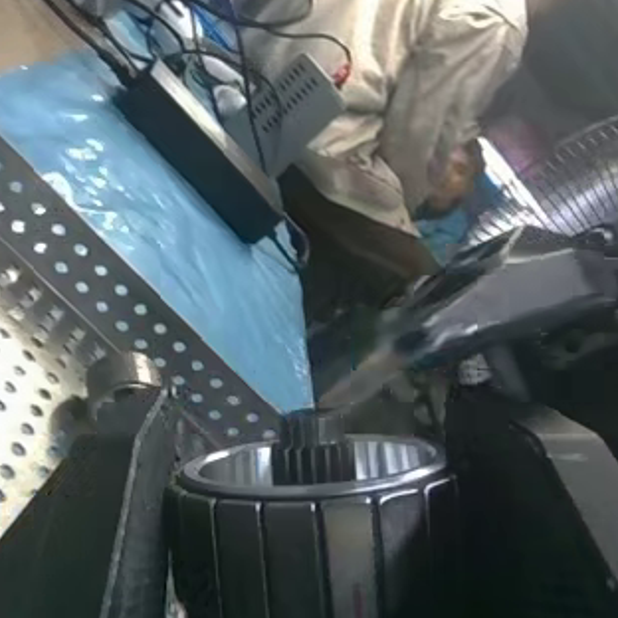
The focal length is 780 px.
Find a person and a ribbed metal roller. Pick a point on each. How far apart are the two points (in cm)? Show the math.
Person: at (422, 44), depth: about 130.1 cm
Ribbed metal roller: at (311, 557), depth: about 8.3 cm
Gap across the image: about 63.1 cm
Depth gap = 130.1 - 8.3 = 121.8 cm
Straight-line distance = sqrt(gap across the image^2 + depth gap^2) = sqrt(63.1^2 + 121.8^2) = 137.2 cm
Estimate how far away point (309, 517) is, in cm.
8.3
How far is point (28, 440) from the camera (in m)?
0.301
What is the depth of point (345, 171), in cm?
134.5
